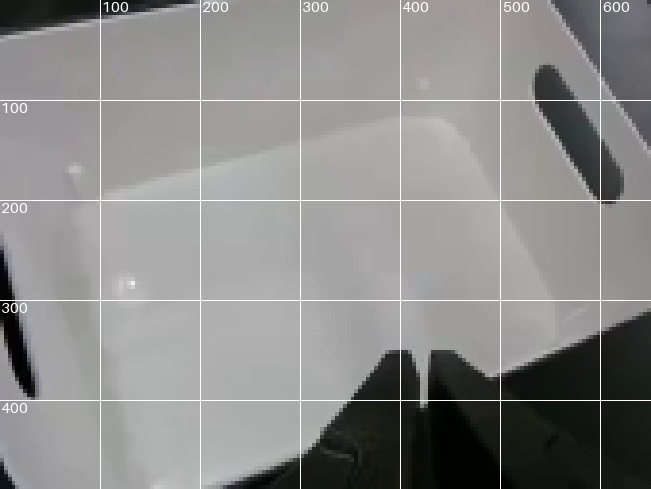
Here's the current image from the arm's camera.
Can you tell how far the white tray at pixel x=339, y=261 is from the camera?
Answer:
Roughly 25.5 cm.
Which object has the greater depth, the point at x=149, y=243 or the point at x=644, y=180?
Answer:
That's the point at x=149, y=243.
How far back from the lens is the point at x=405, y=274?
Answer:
Its depth is about 25.5 cm.
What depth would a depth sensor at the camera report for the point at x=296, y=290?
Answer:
I'd say 24.7 cm.
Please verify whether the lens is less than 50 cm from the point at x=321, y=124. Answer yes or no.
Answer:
Yes
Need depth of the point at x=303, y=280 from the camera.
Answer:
25.0 cm, roughly.
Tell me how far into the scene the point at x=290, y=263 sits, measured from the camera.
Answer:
The depth is 25.2 cm.
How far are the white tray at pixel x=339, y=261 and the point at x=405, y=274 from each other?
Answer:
The distance is about 2.7 cm.
